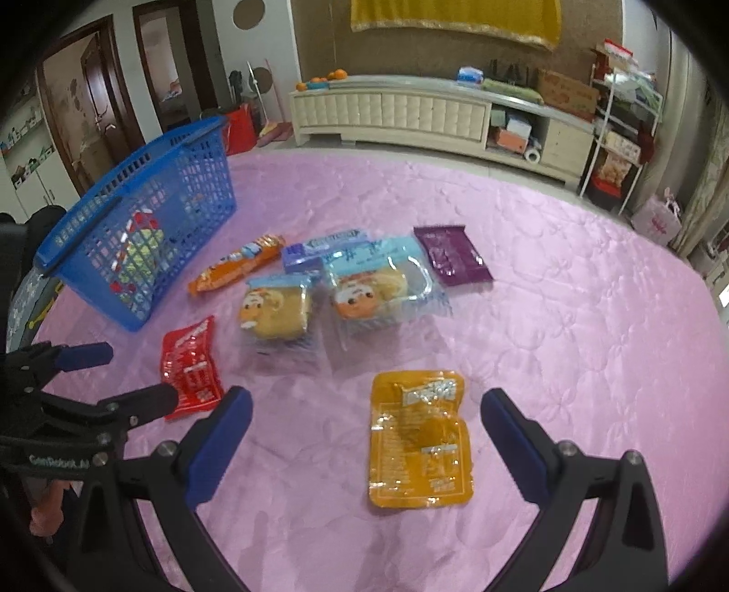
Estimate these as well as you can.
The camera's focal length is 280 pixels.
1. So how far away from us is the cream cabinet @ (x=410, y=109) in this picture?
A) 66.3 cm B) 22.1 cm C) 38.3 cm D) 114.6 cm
D
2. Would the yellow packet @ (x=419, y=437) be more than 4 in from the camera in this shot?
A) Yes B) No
A
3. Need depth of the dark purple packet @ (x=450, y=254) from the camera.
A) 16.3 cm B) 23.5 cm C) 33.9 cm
B
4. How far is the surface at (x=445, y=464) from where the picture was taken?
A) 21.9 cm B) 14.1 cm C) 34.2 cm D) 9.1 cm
B
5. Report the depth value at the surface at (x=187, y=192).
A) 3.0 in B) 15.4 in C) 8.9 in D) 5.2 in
C
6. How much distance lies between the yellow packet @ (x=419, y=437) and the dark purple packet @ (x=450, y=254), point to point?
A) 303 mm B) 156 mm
B
